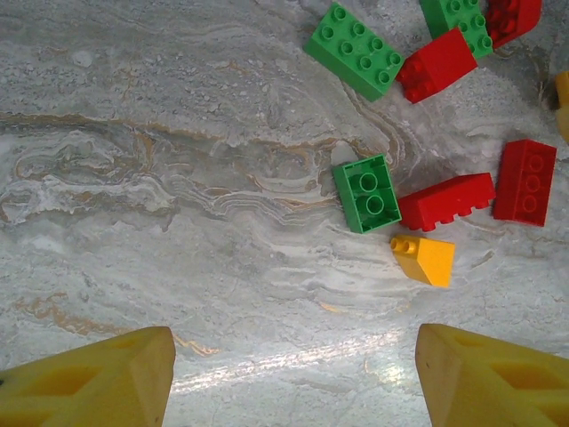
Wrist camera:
> Which direction, left or right, is a sideways-moving arm going if it passes over the small green lego at (x=445, y=15) before the green brick at (x=342, y=44)?
[A] left [B] right
[A]
> Would pushing the small green lego at (x=445, y=15) to the right, as seen from the camera, move it toward the green brick at (x=342, y=44)?
[A] no [B] yes
[A]
